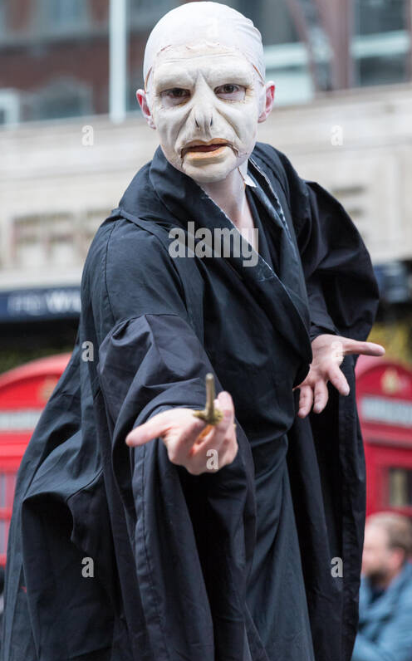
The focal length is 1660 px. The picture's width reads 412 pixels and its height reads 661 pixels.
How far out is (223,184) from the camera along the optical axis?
3.09 metres

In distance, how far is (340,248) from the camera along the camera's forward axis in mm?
3509

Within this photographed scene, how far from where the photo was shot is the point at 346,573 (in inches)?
130

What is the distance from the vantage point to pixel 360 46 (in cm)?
1339

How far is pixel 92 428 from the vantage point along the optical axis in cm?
300

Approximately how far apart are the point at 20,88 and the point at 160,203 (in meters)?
11.8

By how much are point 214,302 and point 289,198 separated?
0.56m

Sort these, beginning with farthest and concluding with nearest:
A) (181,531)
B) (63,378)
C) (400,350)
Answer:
(400,350), (63,378), (181,531)

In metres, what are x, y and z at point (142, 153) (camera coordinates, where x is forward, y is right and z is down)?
(13.51, -0.52, -1.44)

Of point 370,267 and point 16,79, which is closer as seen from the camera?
point 370,267

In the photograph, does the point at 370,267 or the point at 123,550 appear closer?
the point at 123,550

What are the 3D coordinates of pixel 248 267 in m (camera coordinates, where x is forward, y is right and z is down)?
(2.99, 0.08, -0.11)

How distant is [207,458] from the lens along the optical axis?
2571 mm

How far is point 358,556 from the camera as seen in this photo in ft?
10.9

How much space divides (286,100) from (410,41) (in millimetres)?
1100

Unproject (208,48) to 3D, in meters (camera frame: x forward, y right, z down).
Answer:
(2.95, 0.01, -0.50)

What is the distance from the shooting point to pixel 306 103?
1308 cm

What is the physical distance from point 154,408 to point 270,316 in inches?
17.2

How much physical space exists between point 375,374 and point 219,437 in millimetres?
8448

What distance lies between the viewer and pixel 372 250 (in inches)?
506

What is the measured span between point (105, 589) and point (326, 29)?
10861 millimetres

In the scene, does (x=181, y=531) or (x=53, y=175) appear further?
(x=53, y=175)

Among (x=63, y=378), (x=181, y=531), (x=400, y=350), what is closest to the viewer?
(x=181, y=531)
